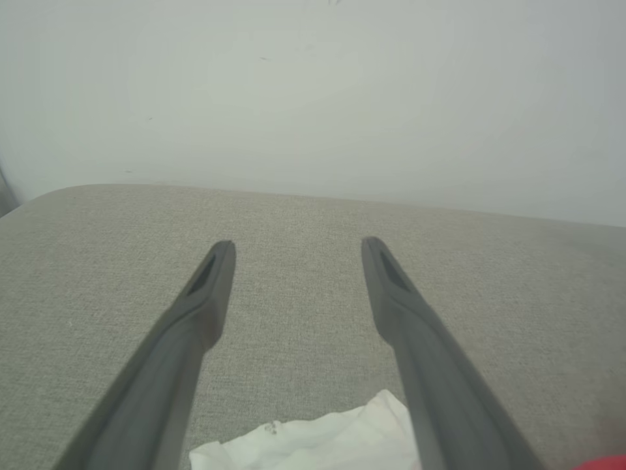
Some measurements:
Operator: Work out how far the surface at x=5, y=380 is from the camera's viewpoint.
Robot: 21 cm
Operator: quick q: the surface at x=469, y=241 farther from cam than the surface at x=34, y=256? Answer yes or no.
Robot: Yes
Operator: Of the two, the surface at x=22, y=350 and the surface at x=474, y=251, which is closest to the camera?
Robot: The surface at x=22, y=350
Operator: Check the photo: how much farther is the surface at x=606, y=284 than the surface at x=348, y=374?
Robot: 11 cm
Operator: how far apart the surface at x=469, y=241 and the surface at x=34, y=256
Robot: 47 cm
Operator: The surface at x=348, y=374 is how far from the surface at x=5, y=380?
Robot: 23 cm
